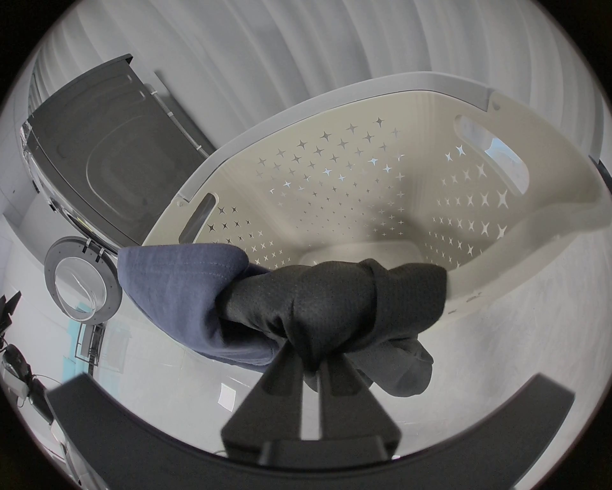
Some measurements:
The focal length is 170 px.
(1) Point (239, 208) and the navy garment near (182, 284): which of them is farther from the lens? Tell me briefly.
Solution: Comparing point (239, 208) with the navy garment near (182, 284), the object at greater depth is point (239, 208).
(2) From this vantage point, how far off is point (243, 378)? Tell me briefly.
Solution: Relative to the camera, point (243, 378) sits at a depth of 351mm.
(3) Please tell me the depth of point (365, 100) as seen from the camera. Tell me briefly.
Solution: Point (365, 100) is at a depth of 167mm.
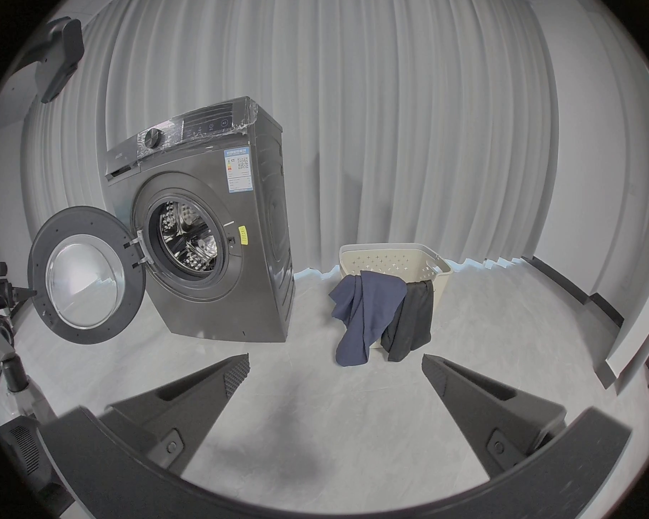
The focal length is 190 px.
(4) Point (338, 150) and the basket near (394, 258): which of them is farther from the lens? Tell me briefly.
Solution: Comparing point (338, 150) with the basket near (394, 258), the object at greater depth is point (338, 150).
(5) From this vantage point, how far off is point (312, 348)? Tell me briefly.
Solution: Relative to the camera, point (312, 348) sits at a depth of 708mm.
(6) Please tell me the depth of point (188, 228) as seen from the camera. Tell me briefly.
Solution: Point (188, 228) is at a depth of 795mm.
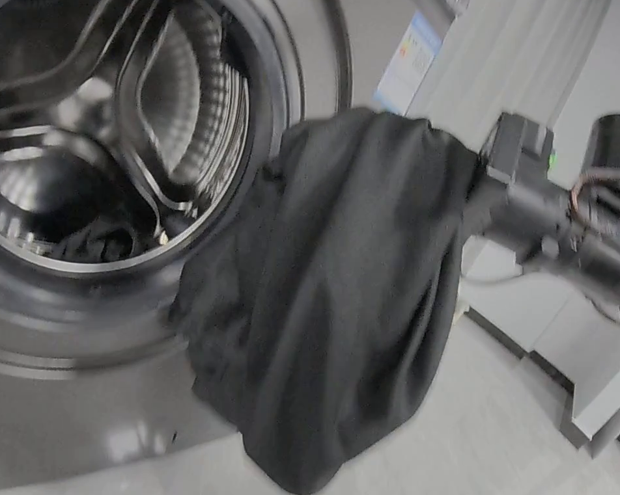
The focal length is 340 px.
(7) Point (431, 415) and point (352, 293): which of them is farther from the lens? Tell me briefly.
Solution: Comparing point (431, 415) with point (352, 293), the object at greater depth is point (431, 415).
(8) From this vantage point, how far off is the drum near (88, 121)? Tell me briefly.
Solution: Relative to the camera, the drum near (88, 121) sits at a depth of 448mm.
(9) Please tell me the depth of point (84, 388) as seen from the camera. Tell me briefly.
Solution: Point (84, 388) is at a depth of 307mm.
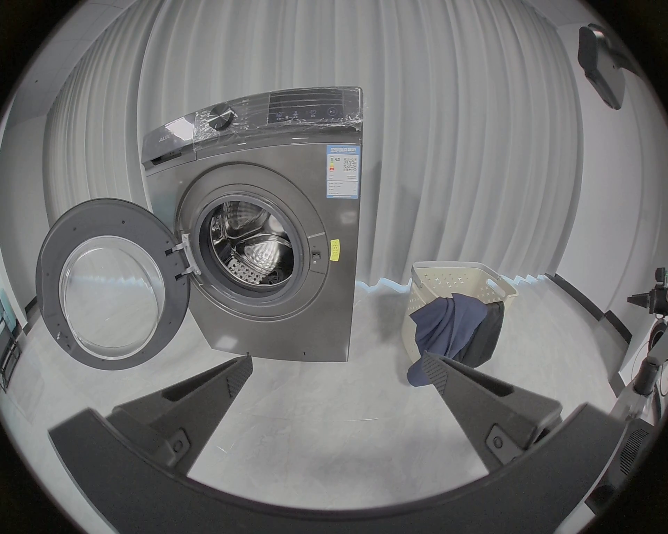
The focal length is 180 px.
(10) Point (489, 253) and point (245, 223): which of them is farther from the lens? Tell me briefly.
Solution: Comparing point (489, 253) with point (245, 223), the object at greater depth is point (489, 253).
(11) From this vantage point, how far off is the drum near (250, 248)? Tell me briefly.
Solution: Relative to the camera, the drum near (250, 248) sits at a depth of 764mm.
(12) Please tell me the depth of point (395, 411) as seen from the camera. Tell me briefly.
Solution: Point (395, 411) is at a depth of 480mm.
